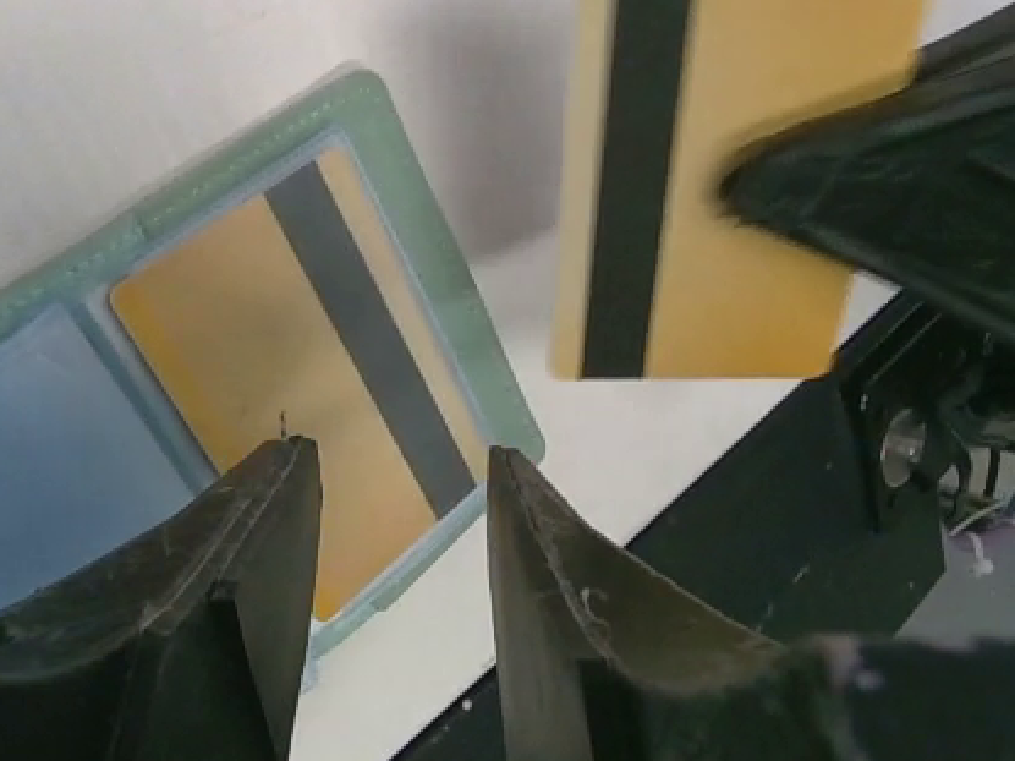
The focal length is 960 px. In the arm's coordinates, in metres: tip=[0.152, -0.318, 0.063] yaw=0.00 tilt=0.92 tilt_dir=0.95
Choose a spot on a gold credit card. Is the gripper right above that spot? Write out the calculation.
Gold credit card: at (280, 324)
Going straight down, the gripper lands at: (239, 396)
Error right in the image: about 0.009 m
Error up in the image: about 0.013 m
Image right, in the arm's axes = (cos(yaw), sin(yaw)) = (cos(0.00), sin(0.00)) = (1.000, 0.000)
Image up, in the arm's axes = (-sin(yaw), cos(yaw)) = (0.000, 1.000)
Move = error right * image right + error up * image up = 0.009 * (1.000, 0.000) + 0.013 * (0.000, 1.000) = (0.009, 0.013) m
New position = tip + move = (0.152, -0.318) + (0.009, 0.013) = (0.161, -0.305) m
Length of the move = sqrt(0.009^2 + 0.013^2) = 0.016 m
Lined up (within 0.02 m)? 0.016 < 0.02, so yes
